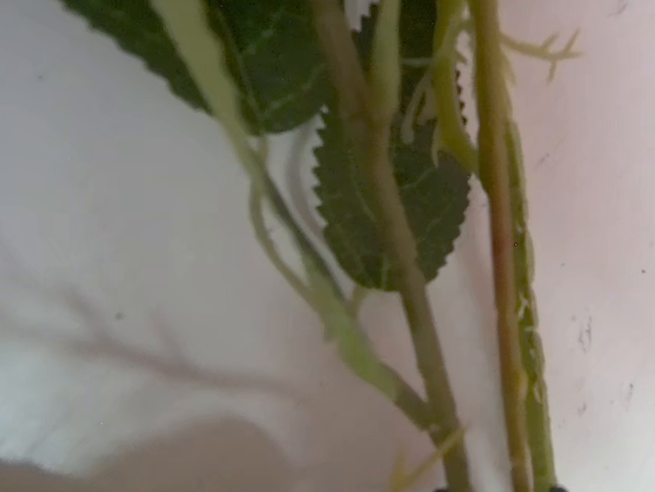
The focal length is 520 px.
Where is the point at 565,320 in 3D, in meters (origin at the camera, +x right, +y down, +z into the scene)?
(0.050, 0.015, 0.103)

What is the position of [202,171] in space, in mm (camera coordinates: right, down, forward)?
(-19, -11, 95)

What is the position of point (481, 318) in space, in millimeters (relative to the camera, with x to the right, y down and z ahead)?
(31, 14, 101)

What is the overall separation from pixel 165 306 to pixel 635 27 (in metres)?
0.105

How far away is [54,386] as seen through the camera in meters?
0.096

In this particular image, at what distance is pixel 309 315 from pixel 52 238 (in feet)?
0.126

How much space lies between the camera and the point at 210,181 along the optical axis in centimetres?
9.5

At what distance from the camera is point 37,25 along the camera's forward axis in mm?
91

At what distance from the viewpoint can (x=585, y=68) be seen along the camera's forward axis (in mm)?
99

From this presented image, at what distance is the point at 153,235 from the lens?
0.095m

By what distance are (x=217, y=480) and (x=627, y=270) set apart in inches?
3.45

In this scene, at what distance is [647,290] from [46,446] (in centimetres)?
11.2

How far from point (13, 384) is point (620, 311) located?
0.352ft

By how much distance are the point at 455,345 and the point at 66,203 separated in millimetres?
66

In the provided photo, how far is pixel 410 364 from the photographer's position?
0.330ft

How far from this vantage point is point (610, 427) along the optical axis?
10.6 cm

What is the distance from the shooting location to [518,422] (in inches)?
3.99

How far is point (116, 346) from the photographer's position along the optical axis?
96 millimetres
